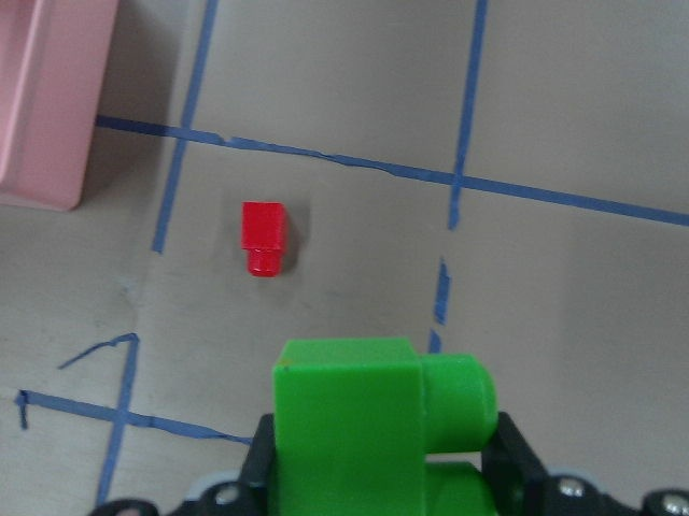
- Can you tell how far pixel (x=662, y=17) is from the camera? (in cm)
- 43.5 centimeters
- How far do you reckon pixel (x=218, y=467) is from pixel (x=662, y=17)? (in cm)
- 53.6 centimeters
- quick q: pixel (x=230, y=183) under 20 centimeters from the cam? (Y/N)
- N
